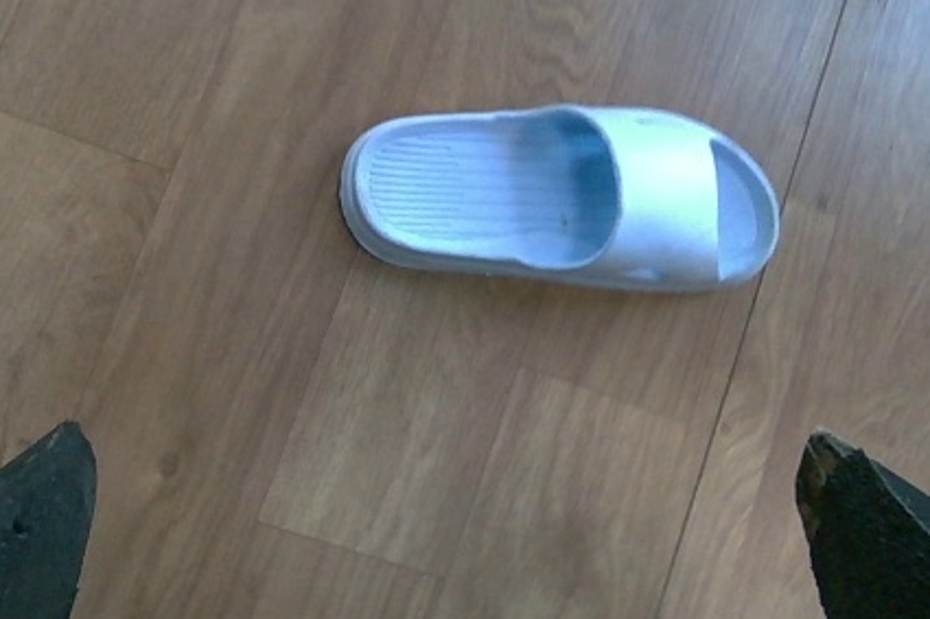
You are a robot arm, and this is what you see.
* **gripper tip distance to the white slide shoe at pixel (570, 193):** 395 millimetres
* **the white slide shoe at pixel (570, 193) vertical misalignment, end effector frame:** down by 133 millimetres
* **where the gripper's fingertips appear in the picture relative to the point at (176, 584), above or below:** above
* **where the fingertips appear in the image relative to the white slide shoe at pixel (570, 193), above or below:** below
